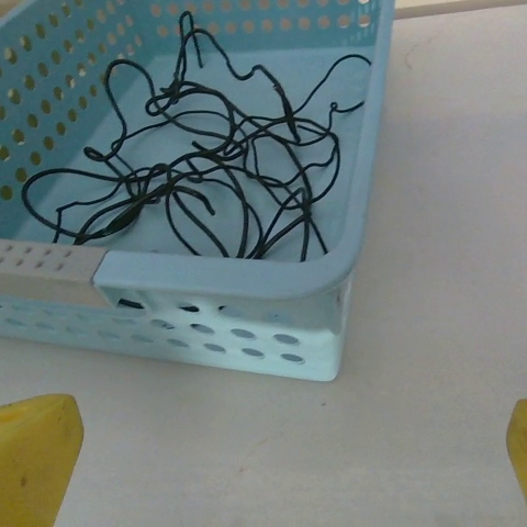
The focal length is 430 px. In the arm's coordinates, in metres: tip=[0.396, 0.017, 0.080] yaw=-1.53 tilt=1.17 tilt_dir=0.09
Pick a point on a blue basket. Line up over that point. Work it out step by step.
Blue basket: pixel (268, 277)
Spot straight below the gripper: (317, 490)
Gap right in the picture ≈ -0.004 m
Gap up in the picture ≈ 0.027 m
Picture right, in the arm's axes = (cos(yaw), sin(yaw)) = (cos(-1.53), sin(-1.53)) = (0.041, -0.999)
Picture up, in the arm's axes = (-sin(yaw), cos(yaw)) = (0.999, 0.041)
Move = gap right · picture right + gap up · picture up = -0.004 · (0.041, -0.999) + 0.027 · (0.999, 0.041) = (0.027, 0.005) m
New position = tip + move = (0.396, 0.017) + (0.027, 0.005) = (0.423, 0.022) m
Distance to move = √(0.027² + 0.005²) = 0.027 m
Lined up before the move (within 0.02 m)? 0.027 ≥ 0.02, so no
